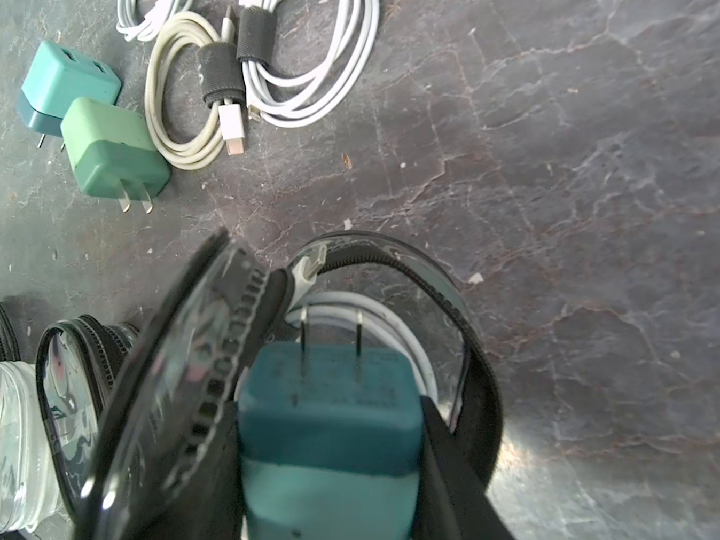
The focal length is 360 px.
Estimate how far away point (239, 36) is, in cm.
16.7
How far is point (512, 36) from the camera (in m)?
0.121
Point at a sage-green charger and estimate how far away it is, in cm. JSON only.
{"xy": [110, 155], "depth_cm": 17.9}
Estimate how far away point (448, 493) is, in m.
0.063
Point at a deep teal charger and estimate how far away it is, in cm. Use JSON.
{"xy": [330, 416], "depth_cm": 7.6}
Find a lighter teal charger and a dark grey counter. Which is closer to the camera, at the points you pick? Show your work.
Lighter teal charger: pixel (67, 77), depth ≈ 20.6 cm
Dark grey counter: pixel (592, 138), depth ≈ 11.0 cm
Depths: 11.0 < 20.6
Answer: dark grey counter
